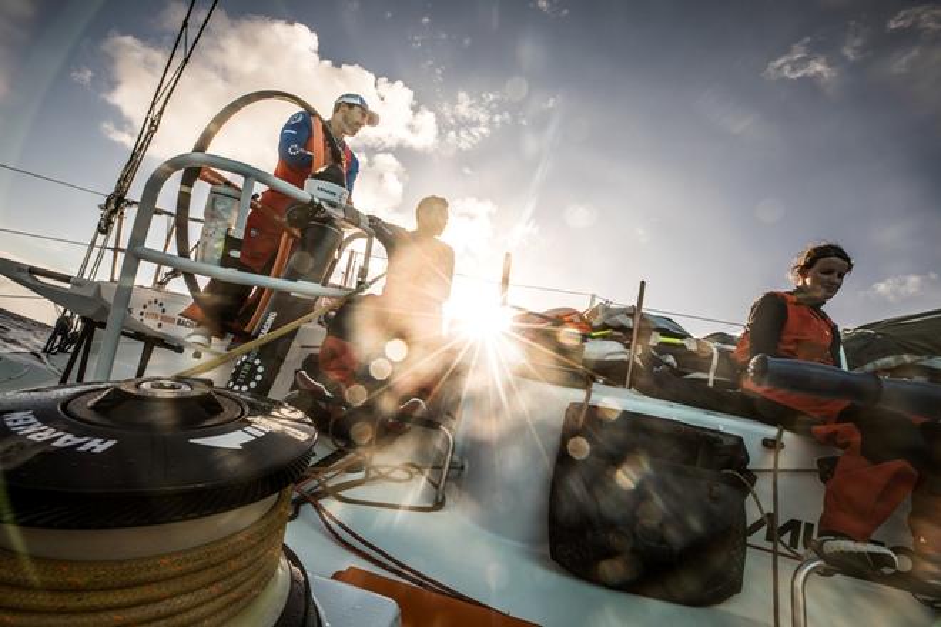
Could you tell me the width of the sailor in red jacket seen at (x=844, y=426)?
=> approximately 0.54 metres
How far into the scene is the sailor in red jacket seen at (x=844, y=426), counting from the camera?
=> approximately 1.84 metres
